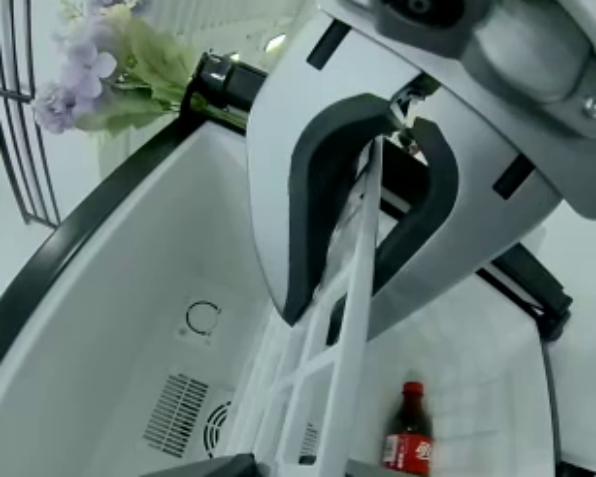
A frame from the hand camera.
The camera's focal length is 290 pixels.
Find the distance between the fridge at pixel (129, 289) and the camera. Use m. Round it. 0.20 m, roughly.
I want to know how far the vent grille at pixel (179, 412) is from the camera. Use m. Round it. Maybe 0.27 m.
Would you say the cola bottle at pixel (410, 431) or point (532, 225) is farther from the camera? That's the cola bottle at pixel (410, 431).
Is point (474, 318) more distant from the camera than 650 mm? No
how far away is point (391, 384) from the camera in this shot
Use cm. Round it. 38 cm, roughly.
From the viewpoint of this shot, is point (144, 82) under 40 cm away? Yes
